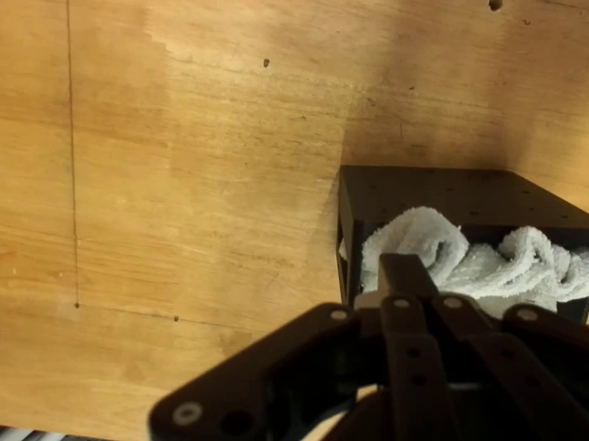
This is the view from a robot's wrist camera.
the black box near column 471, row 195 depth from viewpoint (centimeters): 27.7
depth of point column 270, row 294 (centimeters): 39.6
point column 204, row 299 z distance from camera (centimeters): 40.0
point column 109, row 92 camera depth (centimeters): 34.6
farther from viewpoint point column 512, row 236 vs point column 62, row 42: point column 62, row 42
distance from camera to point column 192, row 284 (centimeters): 39.6
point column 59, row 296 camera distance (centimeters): 40.5
